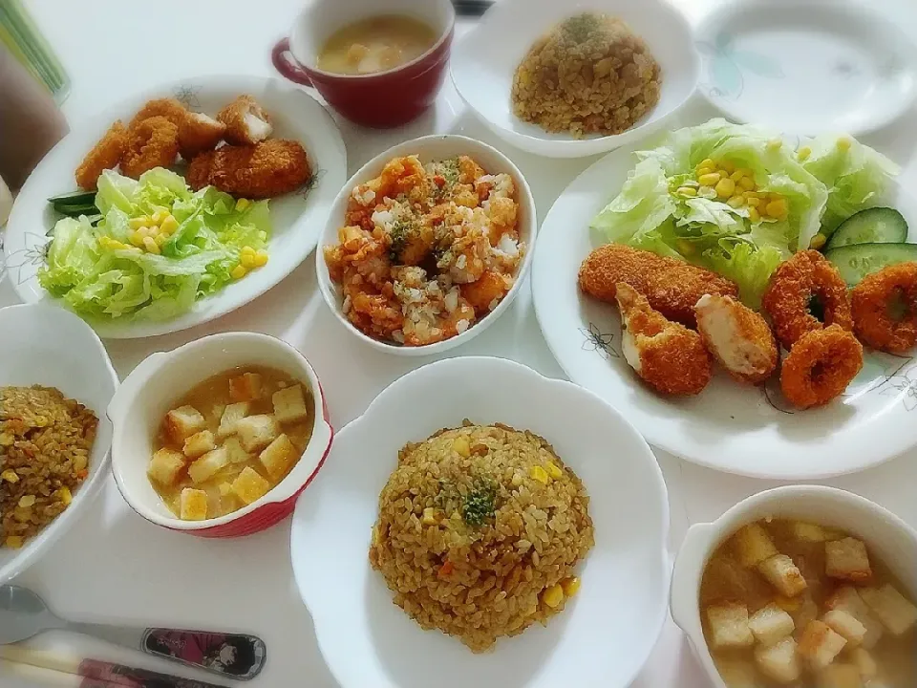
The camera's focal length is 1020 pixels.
Question: How much is the width of the white ceramic bowl located at (163,396)?
Answer: 11.5 centimetres.

Question: longest dimension the cucumber slice located at (870,228)
Answer: 4.5 centimetres.

Question: Let's figure out how wide the fried squid ring located at (805,297) is.
Answer: 5.3 centimetres.

Question: How far does the camera sit from the cucumber slice located at (870,228)?
Answer: 59.7 centimetres.

Question: Determine the length of the fried chicken piece located at (651,280).
Answer: 9.3 centimetres.

Question: longest dimension the shredded lettuce located at (145,273)
Answer: 15.1 centimetres.

